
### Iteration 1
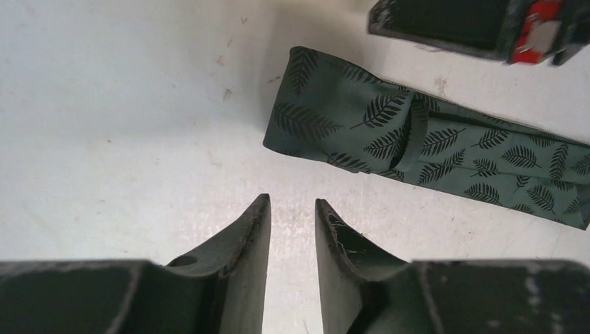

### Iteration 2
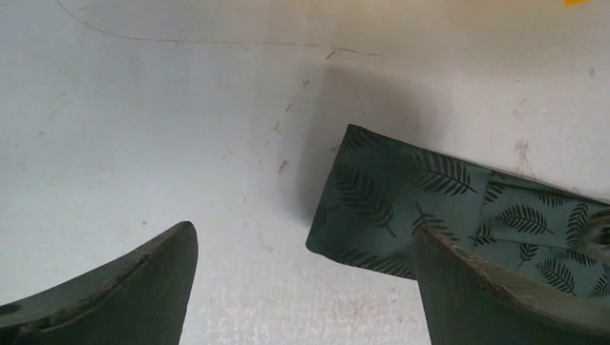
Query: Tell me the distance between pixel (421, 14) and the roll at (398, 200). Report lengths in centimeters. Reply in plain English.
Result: Somewhere around 11.2 cm.
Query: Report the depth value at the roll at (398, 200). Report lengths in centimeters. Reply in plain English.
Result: The roll at (398, 200) sits about 17.9 cm away.
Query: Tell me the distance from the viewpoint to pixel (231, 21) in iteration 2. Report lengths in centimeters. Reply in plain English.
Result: Somewhere near 19.8 cm.
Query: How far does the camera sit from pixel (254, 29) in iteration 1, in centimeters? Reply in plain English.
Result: Roughly 18.3 cm.
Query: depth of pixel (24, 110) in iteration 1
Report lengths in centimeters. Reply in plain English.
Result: I'd estimate 16.3 cm.
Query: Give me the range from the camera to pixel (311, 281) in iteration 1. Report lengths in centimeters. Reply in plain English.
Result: About 24.0 cm.
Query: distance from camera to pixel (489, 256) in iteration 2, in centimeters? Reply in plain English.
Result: Looks like 25.0 cm.
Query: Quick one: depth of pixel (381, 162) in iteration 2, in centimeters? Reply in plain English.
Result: Close to 18.2 cm.
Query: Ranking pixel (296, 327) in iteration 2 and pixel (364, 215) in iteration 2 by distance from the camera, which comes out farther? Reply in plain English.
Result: Looks like pixel (296, 327) in iteration 2.
